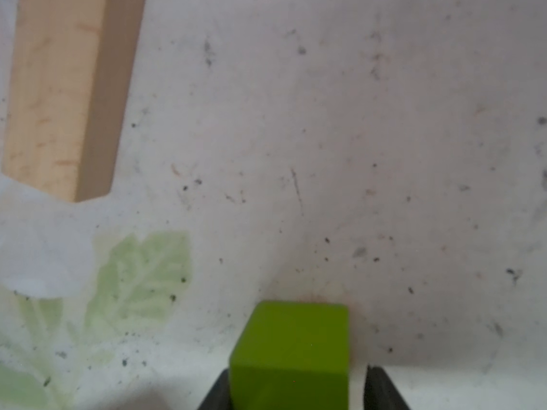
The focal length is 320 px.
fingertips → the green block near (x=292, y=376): 2.2 centimeters
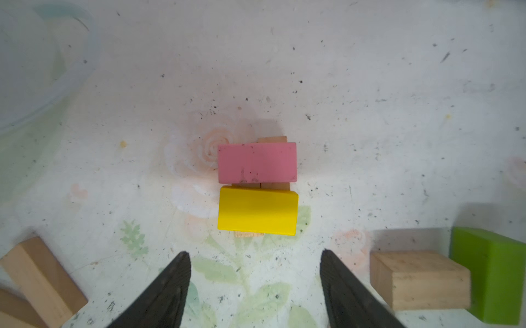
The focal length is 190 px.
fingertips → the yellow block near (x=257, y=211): 4.9 centimeters
